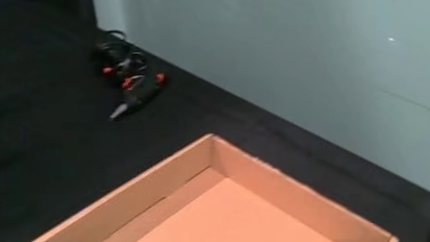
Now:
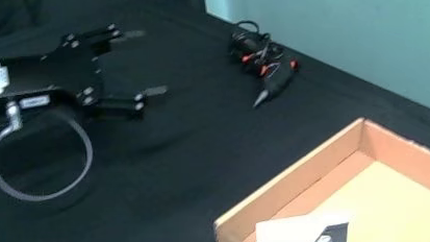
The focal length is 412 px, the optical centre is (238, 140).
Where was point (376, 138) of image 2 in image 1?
[224, 154]
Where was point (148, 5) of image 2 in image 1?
[20, 10]
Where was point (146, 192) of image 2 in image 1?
out of view
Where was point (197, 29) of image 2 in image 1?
[68, 37]
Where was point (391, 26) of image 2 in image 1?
[276, 42]
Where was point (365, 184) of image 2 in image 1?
[211, 202]
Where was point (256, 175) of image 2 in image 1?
[97, 195]
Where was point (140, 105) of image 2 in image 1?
out of view
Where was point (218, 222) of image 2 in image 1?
out of view
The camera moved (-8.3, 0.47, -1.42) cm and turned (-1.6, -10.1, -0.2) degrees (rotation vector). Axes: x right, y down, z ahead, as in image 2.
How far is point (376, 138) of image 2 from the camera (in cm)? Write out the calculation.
Match in image 1: (224, 154)
Lens distortion: small
With the camera's turn undone = (224, 154) rotated by (1.6, 10.1, 0.2) degrees = (297, 143)
Parallax in x = 297 - 376 = -79 px
Pixels from centre = 297 - 238 = 59 px
Depth = (focal length * move right - pixels from centre * move ahead) / parallax = (412 * (-8.3) - 59 * (-1.42)) / (-79) = (-3419.6 - (-83.78)) / (-79) = -3335.82 / (-79) = 42.2 cm
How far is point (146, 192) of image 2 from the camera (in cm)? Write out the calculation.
Match in image 1: out of view, so can't triangulate
Depth by eye ≈ 40.5 cm
